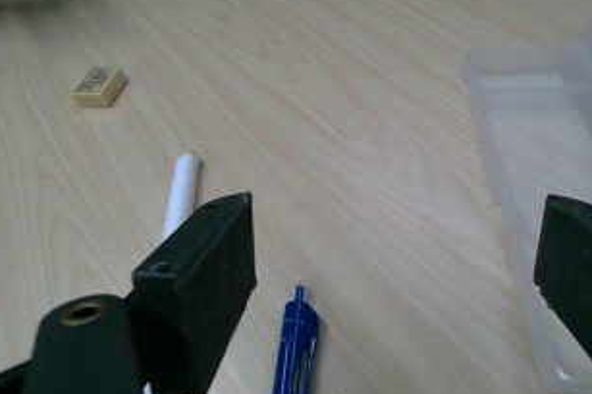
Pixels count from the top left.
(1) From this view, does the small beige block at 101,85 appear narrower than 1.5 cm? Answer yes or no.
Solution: no
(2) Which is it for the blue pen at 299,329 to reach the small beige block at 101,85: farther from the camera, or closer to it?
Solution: farther
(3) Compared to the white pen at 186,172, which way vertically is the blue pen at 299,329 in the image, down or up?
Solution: down
